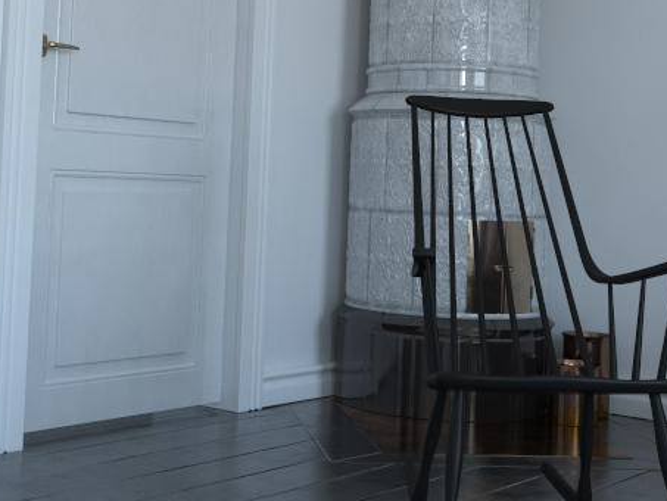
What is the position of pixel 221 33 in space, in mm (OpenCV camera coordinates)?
(-371, -721, 4251)

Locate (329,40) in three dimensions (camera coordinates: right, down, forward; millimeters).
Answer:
(-15, -759, 4654)

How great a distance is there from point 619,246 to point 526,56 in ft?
2.49

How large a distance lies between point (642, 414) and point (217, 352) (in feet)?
4.90

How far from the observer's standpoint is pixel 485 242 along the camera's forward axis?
439 cm

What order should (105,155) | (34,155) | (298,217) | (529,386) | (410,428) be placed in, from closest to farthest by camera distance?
(529,386), (34,155), (105,155), (410,428), (298,217)

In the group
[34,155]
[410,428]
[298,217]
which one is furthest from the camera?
[298,217]

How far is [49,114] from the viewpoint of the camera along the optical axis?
3667mm

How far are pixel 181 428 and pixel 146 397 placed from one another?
162mm

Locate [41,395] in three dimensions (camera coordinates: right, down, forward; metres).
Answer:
(-0.84, 0.41, 3.73)

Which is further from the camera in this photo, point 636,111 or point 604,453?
point 636,111

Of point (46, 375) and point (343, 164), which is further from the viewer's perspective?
point (343, 164)

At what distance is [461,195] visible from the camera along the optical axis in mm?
4358

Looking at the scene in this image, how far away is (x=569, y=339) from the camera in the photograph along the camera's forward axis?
181 inches

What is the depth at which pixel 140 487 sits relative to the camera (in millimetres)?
3236

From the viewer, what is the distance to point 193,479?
3350mm

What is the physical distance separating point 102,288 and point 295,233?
0.89 metres

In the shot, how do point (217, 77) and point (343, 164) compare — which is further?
point (343, 164)

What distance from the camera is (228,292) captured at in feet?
14.3

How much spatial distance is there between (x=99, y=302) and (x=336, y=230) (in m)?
1.15

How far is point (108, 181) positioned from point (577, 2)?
6.33ft

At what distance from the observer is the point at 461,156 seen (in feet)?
14.3

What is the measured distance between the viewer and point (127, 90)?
3.92m
